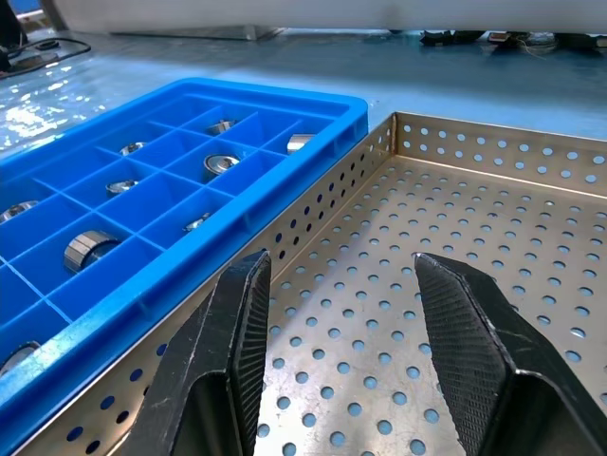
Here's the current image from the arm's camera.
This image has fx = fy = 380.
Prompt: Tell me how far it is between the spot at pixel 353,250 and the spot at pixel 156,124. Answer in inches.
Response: around 9 inches

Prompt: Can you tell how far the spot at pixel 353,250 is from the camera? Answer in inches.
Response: around 10 inches

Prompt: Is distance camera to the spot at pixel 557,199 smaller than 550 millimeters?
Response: yes

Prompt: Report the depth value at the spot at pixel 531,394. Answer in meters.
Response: around 0.06 meters

